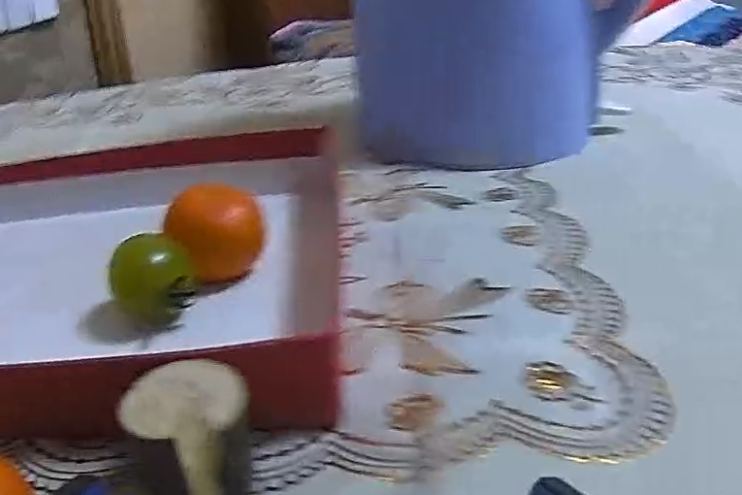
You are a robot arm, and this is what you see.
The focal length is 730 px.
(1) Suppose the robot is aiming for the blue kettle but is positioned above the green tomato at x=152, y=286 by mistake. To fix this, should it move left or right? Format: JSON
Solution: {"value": "right"}
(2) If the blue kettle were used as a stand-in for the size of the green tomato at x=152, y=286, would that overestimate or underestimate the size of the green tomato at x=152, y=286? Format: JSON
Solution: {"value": "overestimate"}
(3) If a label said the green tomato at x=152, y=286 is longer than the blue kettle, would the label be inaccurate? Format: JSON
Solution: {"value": "yes"}
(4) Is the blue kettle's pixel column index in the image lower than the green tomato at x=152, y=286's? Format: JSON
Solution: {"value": "no"}
